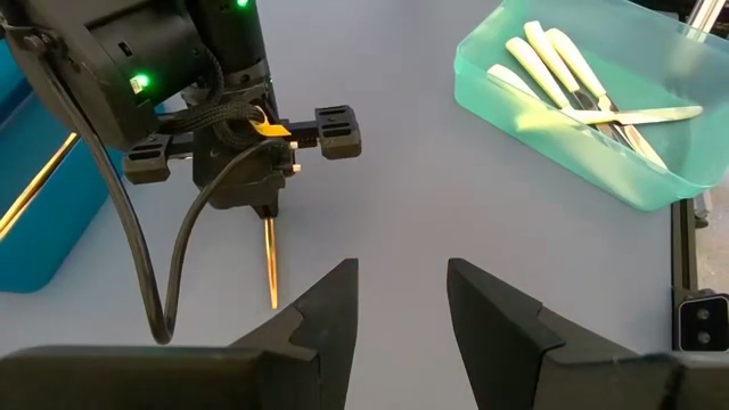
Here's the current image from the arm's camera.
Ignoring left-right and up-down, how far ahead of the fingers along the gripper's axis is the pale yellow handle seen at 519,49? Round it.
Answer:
Approx. 0.39 m
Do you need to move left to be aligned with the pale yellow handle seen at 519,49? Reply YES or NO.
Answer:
NO
